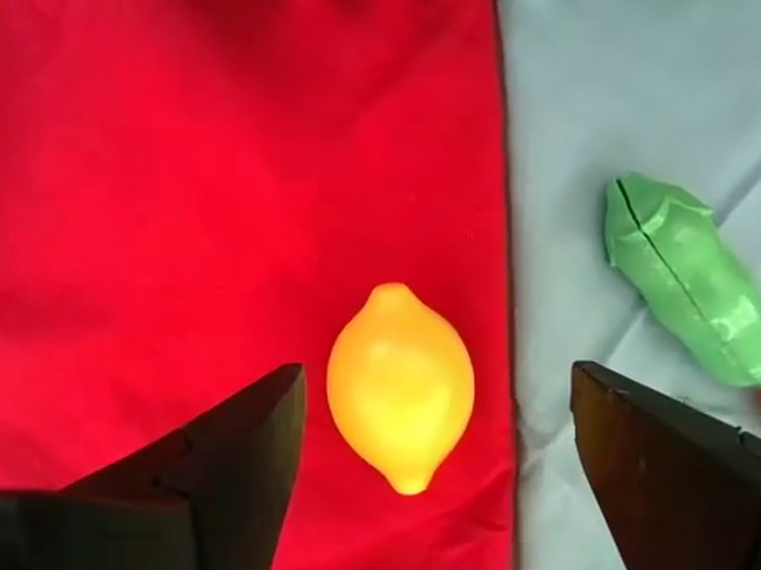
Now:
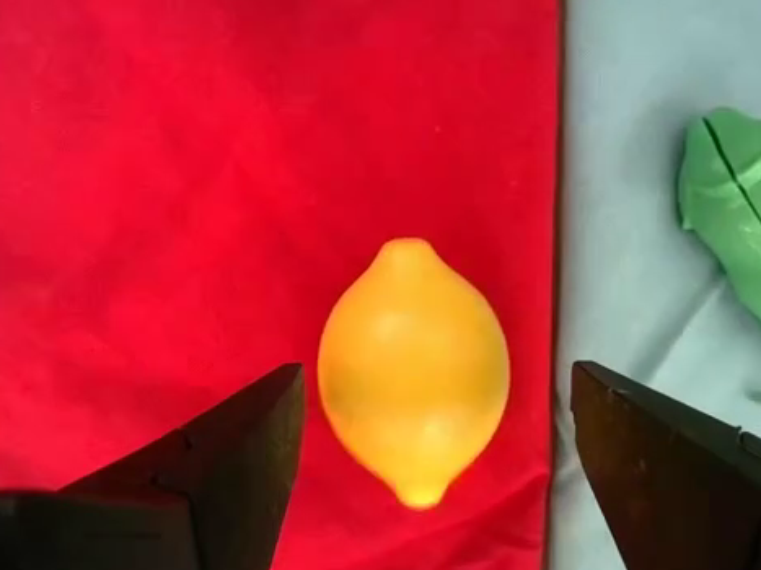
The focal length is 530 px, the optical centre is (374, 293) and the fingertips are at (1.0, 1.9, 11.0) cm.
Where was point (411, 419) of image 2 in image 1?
[400, 423]
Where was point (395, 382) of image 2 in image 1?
[387, 394]
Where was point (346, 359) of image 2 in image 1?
[347, 377]
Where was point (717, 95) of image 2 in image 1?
[628, 162]
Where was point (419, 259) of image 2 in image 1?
[401, 298]
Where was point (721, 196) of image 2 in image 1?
[633, 241]
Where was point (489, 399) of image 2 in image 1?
[459, 407]
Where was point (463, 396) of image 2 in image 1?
[440, 404]
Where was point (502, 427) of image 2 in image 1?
[470, 428]
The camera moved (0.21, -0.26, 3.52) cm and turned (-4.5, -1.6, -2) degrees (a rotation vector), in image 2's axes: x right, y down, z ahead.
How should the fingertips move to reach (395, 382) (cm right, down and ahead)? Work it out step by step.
Match in image 1: (387, 394)
Lens distortion: small
Corrected for the turn = (387, 394) rotated by (4.5, 1.6, 2) degrees = (399, 352)
Shift in y = 352 − 382 = -30 px
Pixels from centre = 352 − 293 = 59 px
Depth = (focal length × move down − pixels from centre × move ahead) ÷ shift = (530 × (-0.26) − 59 × 3.52) ÷ (-30) = (-137.8 − 207.68) ÷ (-30) = -345.48 ÷ (-30) = 11.5 cm
Right of the camera = (x − centre x) × depth ÷ focal length = (395 − 374) × 11.5 ÷ 530 = 0.5 cm
Down from the camera = (y − centre y) × depth ÷ focal length = (382 − 293) × 11.5 ÷ 530 = 1.9 cm
From the fingertips = (right, down, depth) − fingertips = (0.5, 1.9, 11.5) − (1.0, 1.9, 11.0) = (-0.5, 0.0, 0.5) cm
Between the fingers? maybe
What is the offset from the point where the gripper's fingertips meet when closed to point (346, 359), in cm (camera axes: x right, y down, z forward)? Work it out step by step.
Match in image 1: (347, 377)
Lens distortion: small
Corrected for the turn = (347, 377) rotated by (4.5, 1.6, 2) degrees = (360, 334)
Shift in y = 334 − 359 = -25 px
Pixels from centre = 334 − 293 = 41 px
Depth = (focal length × move down − pixels from centre × move ahead) ÷ shift = (530 × (-0.26) − 41 × 3.52) ÷ (-25) = (-137.8 − 144.32) ÷ (-25) = -282.12 ÷ (-25) = 11.3 cm
Right of the camera = (x − centre x) × depth ÷ focal length = (346 − 374) × 11.3 ÷ 530 = -0.6 cm
Down from the camera = (y − centre y) × depth ÷ focal length = (359 − 293) × 11.3 ÷ 530 = 1.4 cm
From the fingertips = (right, down, depth) − fingertips = (-0.6, 1.4, 11.3) − (1.0, 1.9, 11.0) = (-1.6, -0.5, 0.3) cm
Between the fingers? yes
